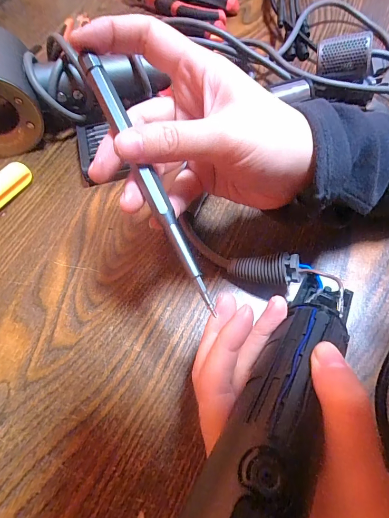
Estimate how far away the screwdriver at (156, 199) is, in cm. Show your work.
Edge pixels: (86, 52), (213, 314)
True size across the line of sight ≈ 14.2 cm
Size in pixels = sqrt((213 - 86)^2 + (314 - 52)^2) = 291 px
Focal length ≈ 310 px
Depth = focal length * true size / size in pixels = 310 * 14.2 / 291 = 15.1 cm
